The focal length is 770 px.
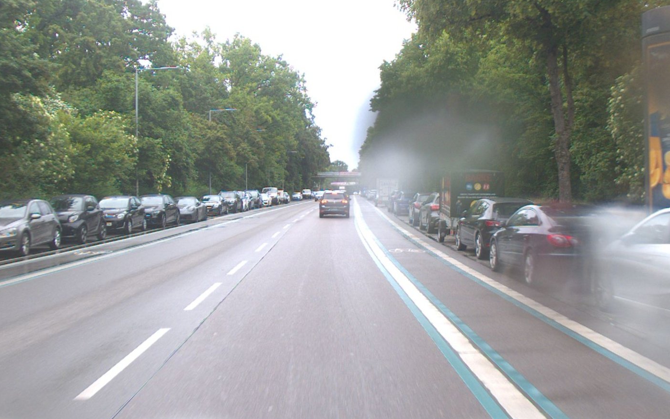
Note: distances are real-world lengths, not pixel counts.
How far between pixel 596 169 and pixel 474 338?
24574mm

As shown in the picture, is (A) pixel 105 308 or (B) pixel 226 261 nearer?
(A) pixel 105 308

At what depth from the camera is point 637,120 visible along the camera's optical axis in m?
27.8

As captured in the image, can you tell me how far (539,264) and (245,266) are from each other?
621 centimetres

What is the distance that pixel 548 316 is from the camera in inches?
388

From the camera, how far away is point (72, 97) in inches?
1890

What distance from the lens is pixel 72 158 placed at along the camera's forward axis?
3485 cm

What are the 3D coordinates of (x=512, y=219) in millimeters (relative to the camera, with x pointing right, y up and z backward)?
(3535, -192, -15358)

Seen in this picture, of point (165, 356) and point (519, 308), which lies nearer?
point (165, 356)

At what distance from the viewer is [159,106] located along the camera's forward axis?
46.7 meters

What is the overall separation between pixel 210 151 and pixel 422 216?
32.5 meters

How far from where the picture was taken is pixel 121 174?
128 ft

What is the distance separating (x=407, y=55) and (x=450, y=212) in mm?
33070

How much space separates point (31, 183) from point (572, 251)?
2626 cm

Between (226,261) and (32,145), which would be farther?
(32,145)

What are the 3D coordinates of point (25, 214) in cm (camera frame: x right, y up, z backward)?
(-860, -13, -2170)

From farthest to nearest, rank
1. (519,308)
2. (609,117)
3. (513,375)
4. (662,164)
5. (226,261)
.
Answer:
(609,117)
(226,261)
(662,164)
(519,308)
(513,375)

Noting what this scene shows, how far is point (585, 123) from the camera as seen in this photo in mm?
32791

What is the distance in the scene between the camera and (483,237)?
18644 millimetres

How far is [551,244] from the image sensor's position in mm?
12476

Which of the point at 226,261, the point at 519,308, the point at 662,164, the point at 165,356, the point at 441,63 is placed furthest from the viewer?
the point at 441,63

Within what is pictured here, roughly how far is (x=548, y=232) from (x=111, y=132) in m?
28.1

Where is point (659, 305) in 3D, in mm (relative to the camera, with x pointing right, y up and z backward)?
(3782, -1062, -8973)
